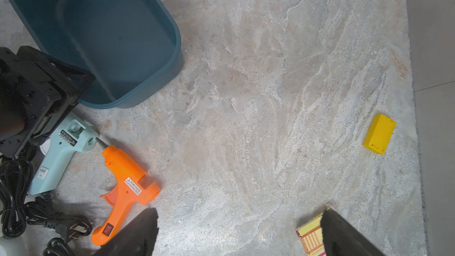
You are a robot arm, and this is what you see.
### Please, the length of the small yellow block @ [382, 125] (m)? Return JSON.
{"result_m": 0.063}

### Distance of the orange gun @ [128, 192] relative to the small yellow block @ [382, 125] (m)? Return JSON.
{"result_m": 0.433}

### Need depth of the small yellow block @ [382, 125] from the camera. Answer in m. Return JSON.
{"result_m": 0.306}

